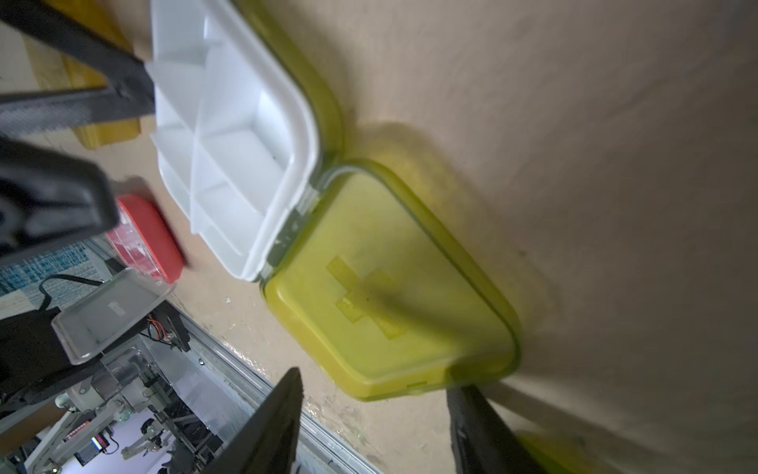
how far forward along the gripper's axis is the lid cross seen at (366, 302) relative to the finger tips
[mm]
15 millimeters along the approach axis.
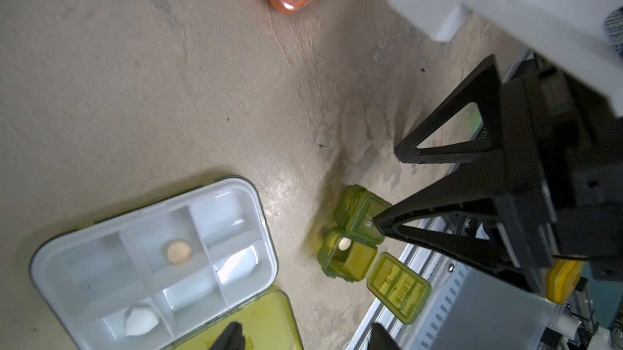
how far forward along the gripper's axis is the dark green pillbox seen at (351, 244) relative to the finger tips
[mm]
70 millimeters along the approach axis.
